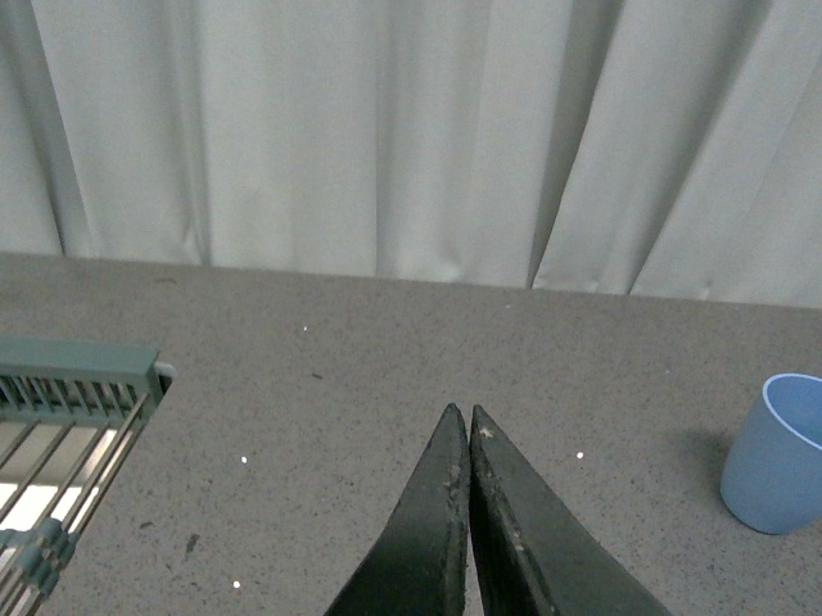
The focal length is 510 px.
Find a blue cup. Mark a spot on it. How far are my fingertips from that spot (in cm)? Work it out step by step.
Where the fingertips would meet: at (455, 424), depth ≈ 10.2 cm
Blue cup: at (777, 452), depth ≈ 33.8 cm
Forward = object depth − fingertip depth = 33.8 − 10.2 = 23.6 cm
Right of the fingertips ≈ 23.6 cm
Down from the fingertips ≈ 6.9 cm
Total distance = √(forward² + right² + down²) = √(23.6² + 23.6² + 6.9²) = 34.1 cm
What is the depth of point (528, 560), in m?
0.062
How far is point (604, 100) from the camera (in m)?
0.499
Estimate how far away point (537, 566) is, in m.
0.061
